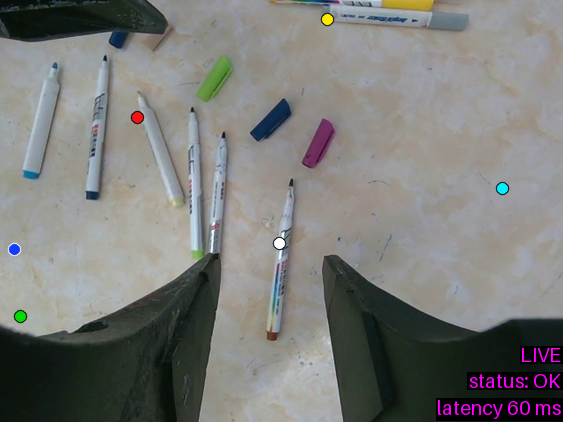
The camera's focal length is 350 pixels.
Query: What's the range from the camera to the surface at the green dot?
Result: Around 0.313m.
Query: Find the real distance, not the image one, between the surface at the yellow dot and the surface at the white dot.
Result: approx 0.202m
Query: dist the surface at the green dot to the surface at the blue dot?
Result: approx 0.063m
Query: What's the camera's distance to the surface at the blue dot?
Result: Estimated at 0.318m.
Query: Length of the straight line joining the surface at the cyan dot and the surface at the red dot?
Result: Estimated: 0.325m.
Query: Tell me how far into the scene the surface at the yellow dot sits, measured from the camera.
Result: The depth is 0.305m.
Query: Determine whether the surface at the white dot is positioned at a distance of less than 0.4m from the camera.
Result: Yes
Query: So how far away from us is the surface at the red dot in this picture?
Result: About 0.315m from the camera.
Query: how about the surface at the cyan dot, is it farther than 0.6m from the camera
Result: No
